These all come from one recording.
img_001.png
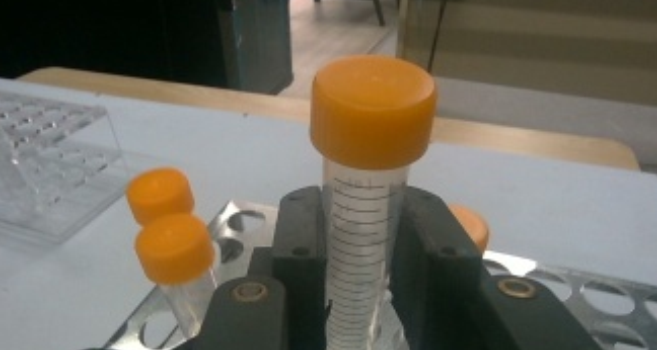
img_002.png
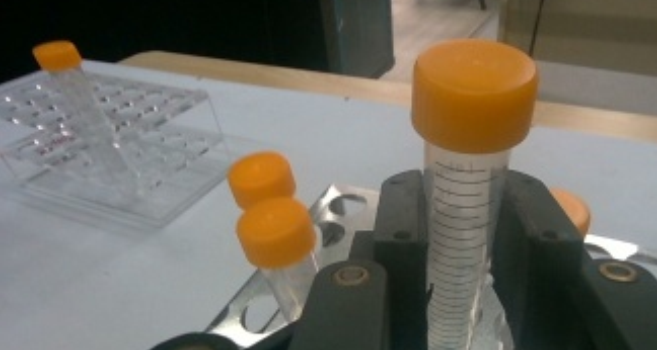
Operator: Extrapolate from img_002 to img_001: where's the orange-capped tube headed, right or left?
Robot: Left
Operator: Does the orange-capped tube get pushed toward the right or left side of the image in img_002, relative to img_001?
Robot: Right
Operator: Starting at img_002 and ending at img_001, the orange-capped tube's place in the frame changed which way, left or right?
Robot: Left
